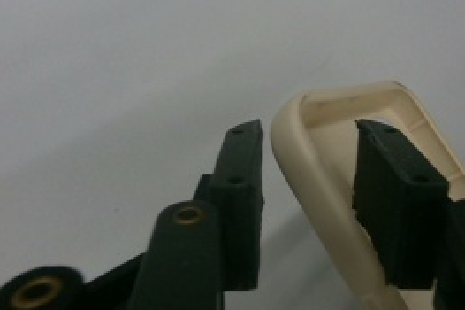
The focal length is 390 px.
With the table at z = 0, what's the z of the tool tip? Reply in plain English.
The tips are 3.6 inches up.

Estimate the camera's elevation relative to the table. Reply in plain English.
The camera is at 7.7 inches.

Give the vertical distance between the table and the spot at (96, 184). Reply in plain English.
It's 0.0 inches up.

